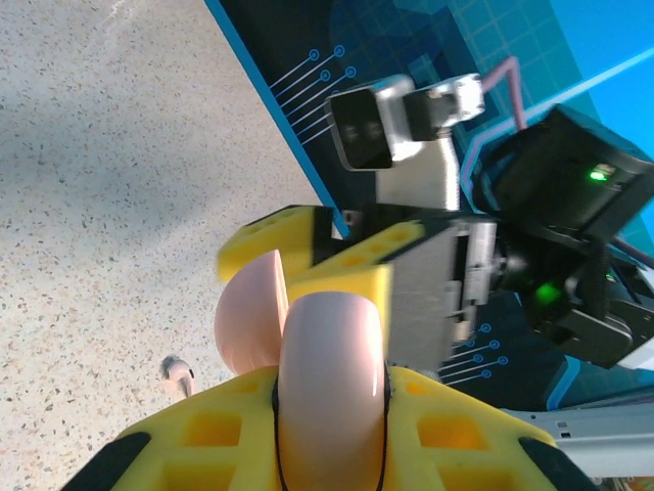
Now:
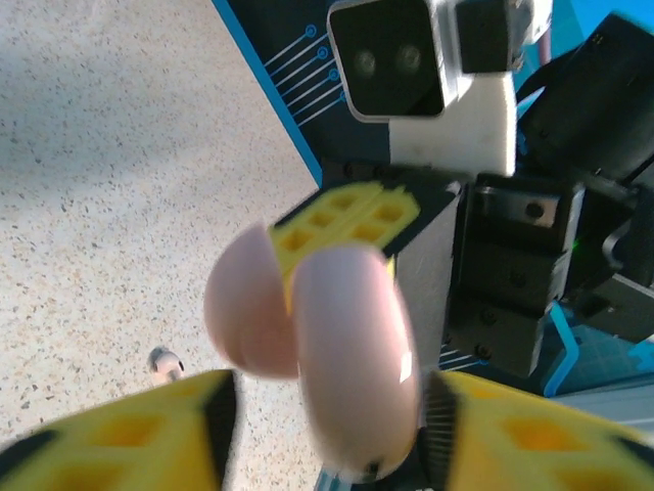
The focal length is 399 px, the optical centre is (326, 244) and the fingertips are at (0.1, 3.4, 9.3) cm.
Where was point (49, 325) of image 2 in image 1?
[71, 333]
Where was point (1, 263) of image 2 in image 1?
[28, 275]
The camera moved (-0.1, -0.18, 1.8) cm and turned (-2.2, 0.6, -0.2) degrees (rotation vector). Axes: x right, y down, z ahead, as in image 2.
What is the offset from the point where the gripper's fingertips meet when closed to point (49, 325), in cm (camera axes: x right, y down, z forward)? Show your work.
In image 1: (71, 333)
Lens distortion: small
Without the rotation = (71, 333) rotated by (2.2, -0.6, 0.2) degrees = (67, 317)
Shift in x = 67 - 49 = 18 px
Pixels from centre = 67 - 326 = -259 px
Depth = (focal length * move right - pixels from centre * move ahead) / shift = (399 * (-0.1) - (-259) * 1.8) / 18 = (-39.9 - (-466.2)) / 18 = 426.3 / 18 = 23.7 cm
Right of the camera: about -16.7 cm
Down from the camera: about 4.9 cm
Offset = (right, down, depth) - fingertips = (-16.7, 4.9, 23.7) - (0.1, 3.4, 9.3) = (-16.8, 1.5, 14.4) cm
Between the fingers? no
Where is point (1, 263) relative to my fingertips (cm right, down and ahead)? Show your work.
In image 1: (28, 275)
Lens distortion: small
Without the rotation = (28, 275) rotated by (2.2, -0.6, 0.2) degrees = (22, 259)
Shift in x = 22 - 1 = 21 px
Pixels from centre = 22 - 326 = -304 px
Depth = (focal length * move right - pixels from centre * move ahead) / shift = (399 * (-0.1) - (-304) * 1.8) / 21 = (-39.9 - (-547.2)) / 21 = 507.3 / 21 = 24.2 cm
Right of the camera: about -20.0 cm
Down from the camera: about 1.1 cm
Offset = (right, down, depth) - fingertips = (-20.0, 1.1, 24.2) - (0.1, 3.4, 9.3) = (-20.1, -2.3, 14.9) cm
Between the fingers? no
